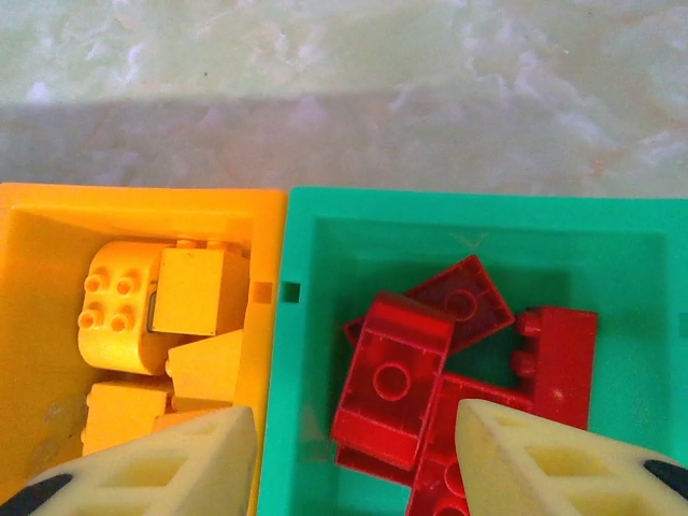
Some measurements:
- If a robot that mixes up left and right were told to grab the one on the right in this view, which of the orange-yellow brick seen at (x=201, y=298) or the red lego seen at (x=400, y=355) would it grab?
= the orange-yellow brick
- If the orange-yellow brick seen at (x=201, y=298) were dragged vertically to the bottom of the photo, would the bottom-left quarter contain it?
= yes
